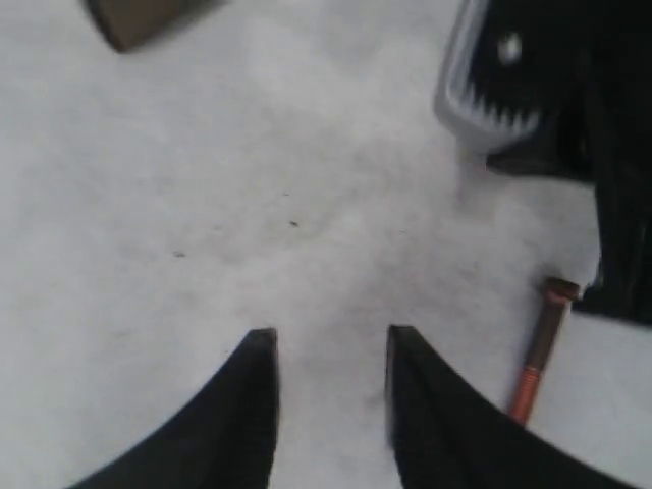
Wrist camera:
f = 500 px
Query: I want to know how far the spot at pixel (315,450) is from the camera. Answer in centimeters.
Result: 21.1 cm.
Query: I want to know how far the spot at pixel (174,300) is from the camera. Answer in centimeters.
Result: 20.3 cm.
Query: I want to know how far the spot at pixel (350,359) is from the camera. Answer in centimeters.
Result: 21.5 cm.
Query: I want to know how far the spot at pixel (18,211) is from the camera. Answer in centimeters.
Result: 19.5 cm.
Query: I want to know how far the spot at pixel (274,330) is from the camera. Answer in centimeters.
Result: 20.1 cm.
